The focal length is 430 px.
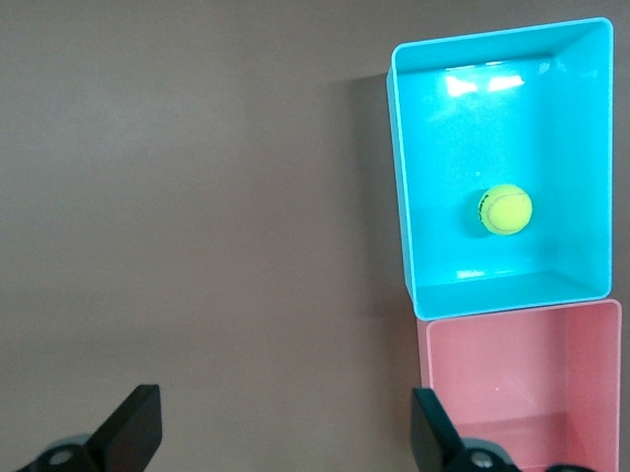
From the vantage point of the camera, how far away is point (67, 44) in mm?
560

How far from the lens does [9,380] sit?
638 millimetres

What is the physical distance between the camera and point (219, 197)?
592 millimetres

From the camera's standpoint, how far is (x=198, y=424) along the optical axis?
64.9 centimetres

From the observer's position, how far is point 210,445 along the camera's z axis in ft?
2.15

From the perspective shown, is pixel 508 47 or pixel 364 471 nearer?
pixel 508 47

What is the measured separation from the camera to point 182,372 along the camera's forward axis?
2.083ft

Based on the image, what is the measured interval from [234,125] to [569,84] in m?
0.43

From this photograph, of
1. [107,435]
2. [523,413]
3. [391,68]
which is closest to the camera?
[107,435]

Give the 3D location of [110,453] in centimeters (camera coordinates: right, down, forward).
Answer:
(-5.5, 5.9, 11.3)

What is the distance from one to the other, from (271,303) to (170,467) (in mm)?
318

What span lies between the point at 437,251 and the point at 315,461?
1.240ft

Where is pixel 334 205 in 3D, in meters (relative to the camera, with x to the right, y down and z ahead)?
(0.027, -0.043, 0.593)

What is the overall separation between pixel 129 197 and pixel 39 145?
0.456ft

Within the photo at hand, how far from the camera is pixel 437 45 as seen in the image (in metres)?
0.47

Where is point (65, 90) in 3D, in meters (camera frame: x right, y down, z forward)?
(-0.334, -0.194, 0.570)

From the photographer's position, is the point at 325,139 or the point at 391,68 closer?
the point at 391,68

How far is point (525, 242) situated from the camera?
1.982 ft

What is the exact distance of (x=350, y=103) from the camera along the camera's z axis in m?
0.57

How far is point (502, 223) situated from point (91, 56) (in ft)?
1.90

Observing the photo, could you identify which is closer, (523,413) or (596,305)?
(596,305)

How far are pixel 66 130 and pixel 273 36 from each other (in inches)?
12.09

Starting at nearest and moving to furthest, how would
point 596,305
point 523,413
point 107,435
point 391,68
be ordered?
point 107,435 < point 391,68 < point 596,305 < point 523,413
